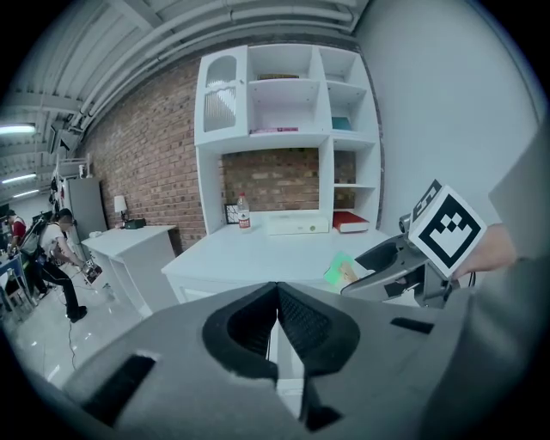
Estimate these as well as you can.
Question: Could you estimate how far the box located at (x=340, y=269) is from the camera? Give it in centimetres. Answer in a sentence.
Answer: The z-distance from the camera to the box located at (x=340, y=269) is 17.8 cm.

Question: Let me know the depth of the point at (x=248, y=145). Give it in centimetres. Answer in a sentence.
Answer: The camera is separated from the point at (x=248, y=145) by 71.2 cm.

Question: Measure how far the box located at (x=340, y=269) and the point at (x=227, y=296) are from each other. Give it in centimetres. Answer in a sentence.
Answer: Measured in 3D, the distance from the box located at (x=340, y=269) to the point at (x=227, y=296) is 16.7 cm.

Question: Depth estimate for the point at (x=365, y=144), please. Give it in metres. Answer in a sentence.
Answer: The z-distance from the camera to the point at (x=365, y=144) is 0.585 m.

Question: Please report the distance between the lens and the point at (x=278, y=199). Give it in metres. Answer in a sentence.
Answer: The point at (x=278, y=199) has a depth from the camera of 0.954 m.

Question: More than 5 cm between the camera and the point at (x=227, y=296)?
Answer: yes

